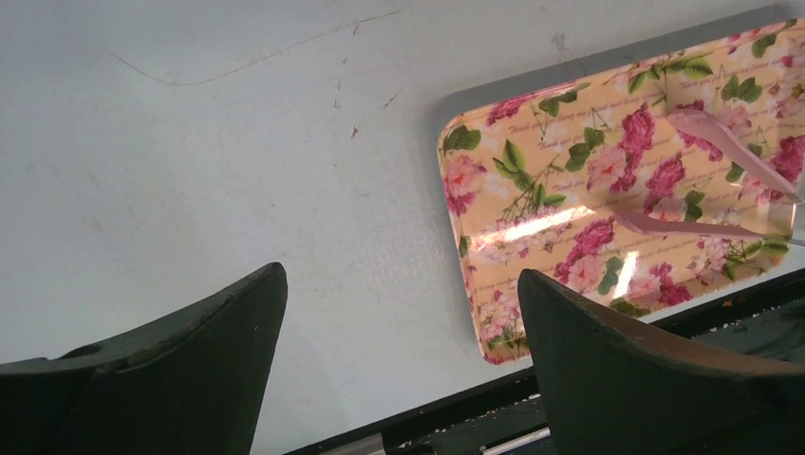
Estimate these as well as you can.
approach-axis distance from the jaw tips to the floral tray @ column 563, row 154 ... 15.1 centimeters
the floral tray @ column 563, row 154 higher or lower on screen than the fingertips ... higher
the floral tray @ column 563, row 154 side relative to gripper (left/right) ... right
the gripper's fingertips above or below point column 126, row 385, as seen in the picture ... above
